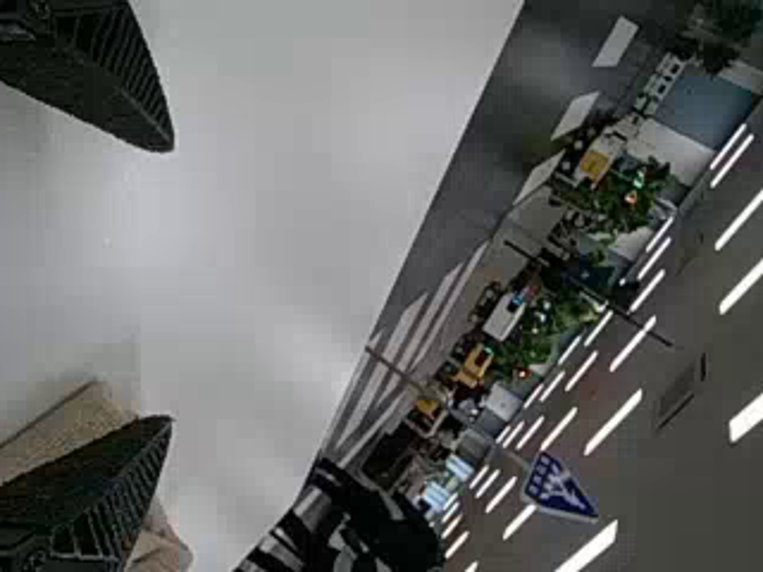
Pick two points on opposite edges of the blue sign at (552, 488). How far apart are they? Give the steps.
Actual size ≈ 43.9 cm
Edge pixels: (532, 468), (584, 520)
Size in the image = √((584 − 532)² + (520 − 468)²) = 74 px
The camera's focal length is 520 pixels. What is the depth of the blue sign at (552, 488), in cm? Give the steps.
Distance = focal length × actual size ÷ size in the image = 520 × 43.9 ÷ 74 = 308.5 cm
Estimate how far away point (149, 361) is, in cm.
30.2
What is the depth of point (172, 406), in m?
0.357
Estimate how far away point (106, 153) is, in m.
0.198
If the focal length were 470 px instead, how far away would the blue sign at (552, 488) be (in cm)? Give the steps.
Distance = focal length × actual size ÷ size in the image = 470 × 43.9 ÷ 74 = 278.8 cm
